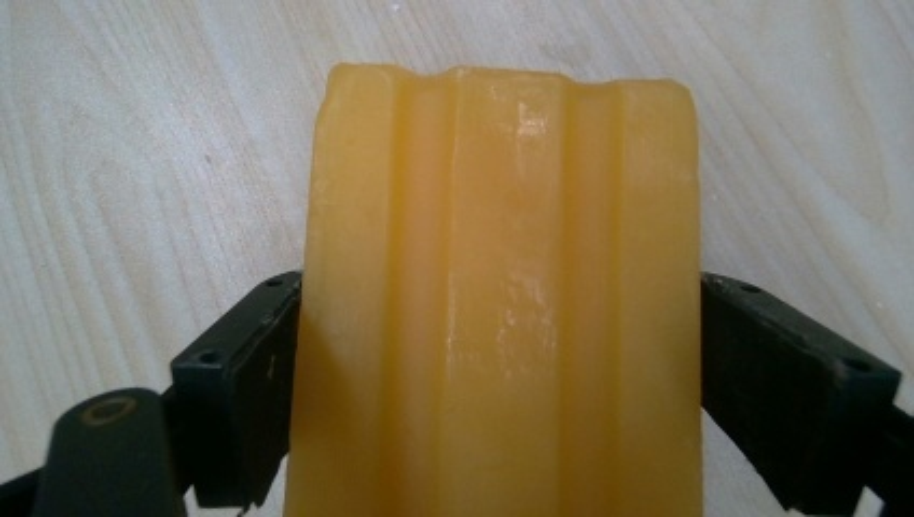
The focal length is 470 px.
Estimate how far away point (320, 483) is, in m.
0.07
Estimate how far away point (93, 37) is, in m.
0.12
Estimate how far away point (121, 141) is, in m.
0.12
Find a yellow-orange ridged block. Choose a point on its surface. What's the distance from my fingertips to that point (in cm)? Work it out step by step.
Where the fingertips would meet: at (493, 285), depth ≈ 11.2 cm
Yellow-orange ridged block: at (499, 375), depth ≈ 6.9 cm
Ahead = object depth - fingertip depth = 6.9 - 11.2 = -4.3 cm
Right of the fingertips ≈ -0.3 cm
Down from the fingertips ≈ 1.1 cm
Total distance = √(ahead² + right² + down²) = √((-4.3)² + (-0.3)² + 1.1²) = 4.4 cm
